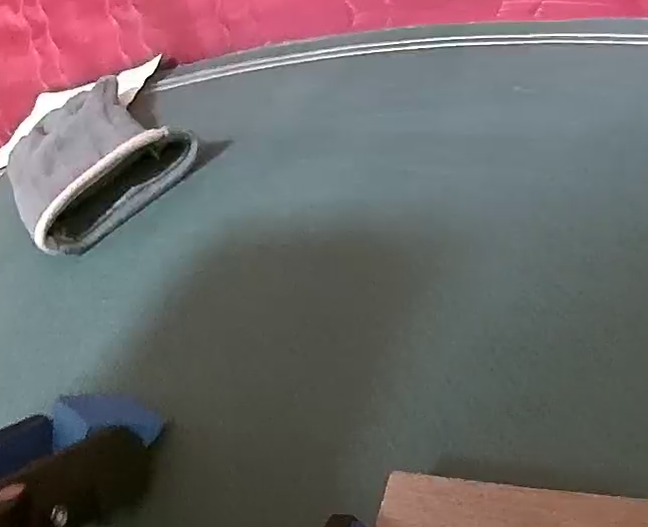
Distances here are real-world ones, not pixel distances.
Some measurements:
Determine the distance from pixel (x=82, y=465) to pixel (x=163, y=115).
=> They're about 28.9 cm apart.
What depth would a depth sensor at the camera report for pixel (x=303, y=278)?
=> Around 21.0 cm.
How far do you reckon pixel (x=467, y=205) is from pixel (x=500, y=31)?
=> 18.9 cm or so.
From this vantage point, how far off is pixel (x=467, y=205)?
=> I'd say 21.6 cm.
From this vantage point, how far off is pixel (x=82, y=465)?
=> The camera is 13.8 cm from pixel (x=82, y=465).
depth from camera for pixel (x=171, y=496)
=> 15.6 cm.
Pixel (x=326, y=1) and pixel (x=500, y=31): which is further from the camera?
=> Pixel (x=326, y=1), it's more distant.
